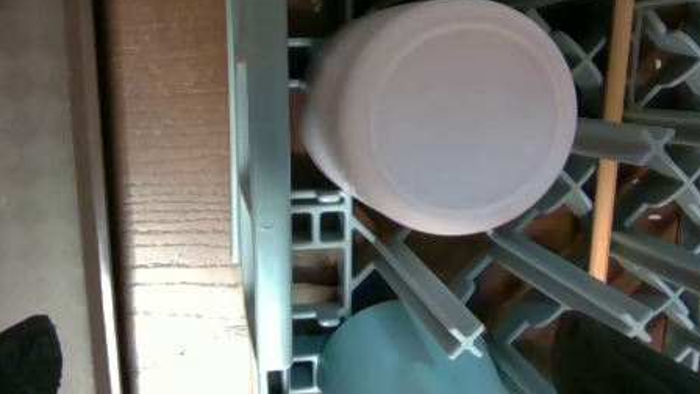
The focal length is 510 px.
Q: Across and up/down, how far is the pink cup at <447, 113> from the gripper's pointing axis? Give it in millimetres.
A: right: 35 mm, up: 35 mm
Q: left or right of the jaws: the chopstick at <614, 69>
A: right
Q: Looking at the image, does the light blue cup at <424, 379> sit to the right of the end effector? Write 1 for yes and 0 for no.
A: 1
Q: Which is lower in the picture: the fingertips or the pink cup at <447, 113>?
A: the fingertips
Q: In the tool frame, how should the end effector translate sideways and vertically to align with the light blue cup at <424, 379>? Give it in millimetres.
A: right: 43 mm, down: 60 mm
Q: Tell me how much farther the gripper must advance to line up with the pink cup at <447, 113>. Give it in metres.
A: 0.040 m
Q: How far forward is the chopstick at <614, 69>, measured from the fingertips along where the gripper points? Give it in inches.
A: 5.0 in
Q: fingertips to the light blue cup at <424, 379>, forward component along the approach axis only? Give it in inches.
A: 2.1 in
